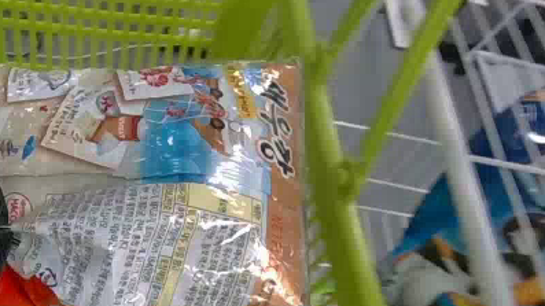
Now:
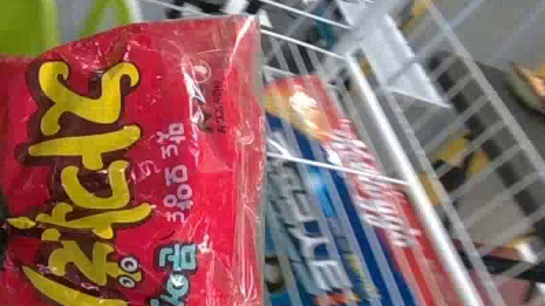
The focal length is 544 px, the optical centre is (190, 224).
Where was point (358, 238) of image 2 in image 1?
out of view
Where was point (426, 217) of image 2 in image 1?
out of view
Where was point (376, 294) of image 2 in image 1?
out of view
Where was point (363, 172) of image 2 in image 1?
out of view
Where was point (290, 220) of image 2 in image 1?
out of view
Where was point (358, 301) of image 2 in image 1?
out of view
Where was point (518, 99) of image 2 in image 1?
out of view
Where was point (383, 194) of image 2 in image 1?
out of view
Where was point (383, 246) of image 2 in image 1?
out of view
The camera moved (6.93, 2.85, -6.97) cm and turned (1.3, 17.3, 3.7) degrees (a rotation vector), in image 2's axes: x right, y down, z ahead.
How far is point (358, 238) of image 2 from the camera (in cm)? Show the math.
Match in image 1: out of view, so can't triangulate
Depth ≈ 46.2 cm
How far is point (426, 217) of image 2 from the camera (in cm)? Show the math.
Match in image 1: out of view, so can't triangulate
Depth ≈ 46.5 cm
